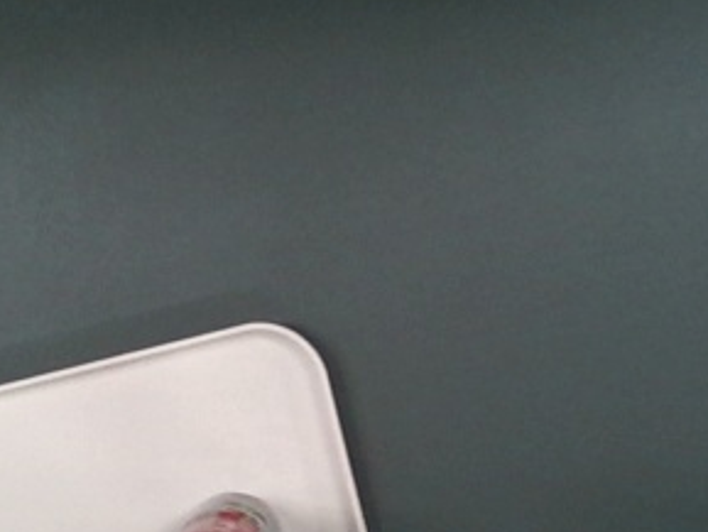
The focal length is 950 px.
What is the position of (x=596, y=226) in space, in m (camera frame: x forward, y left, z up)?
(0.481, -0.118, 0.019)

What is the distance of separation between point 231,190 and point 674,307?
22.8 cm

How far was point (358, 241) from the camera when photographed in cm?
48.1

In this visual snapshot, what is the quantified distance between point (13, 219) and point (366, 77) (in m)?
0.197

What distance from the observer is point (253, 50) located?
1.579ft

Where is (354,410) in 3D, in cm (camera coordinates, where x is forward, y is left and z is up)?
(48.1, 0.1, -7.4)

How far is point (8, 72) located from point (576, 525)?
37.3 centimetres

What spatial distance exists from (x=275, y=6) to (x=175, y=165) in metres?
0.095

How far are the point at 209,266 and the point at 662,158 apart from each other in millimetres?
231

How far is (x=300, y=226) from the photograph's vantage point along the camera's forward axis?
481 mm

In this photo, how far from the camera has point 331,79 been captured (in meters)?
0.481

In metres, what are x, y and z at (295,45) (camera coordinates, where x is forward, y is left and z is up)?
(0.481, 0.031, 0.112)

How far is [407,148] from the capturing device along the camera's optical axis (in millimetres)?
481

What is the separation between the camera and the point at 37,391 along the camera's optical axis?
0.481 m

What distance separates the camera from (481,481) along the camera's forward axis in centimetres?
48.1

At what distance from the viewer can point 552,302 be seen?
48.1 cm

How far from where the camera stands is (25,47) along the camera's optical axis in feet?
1.581

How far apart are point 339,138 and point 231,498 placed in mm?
192
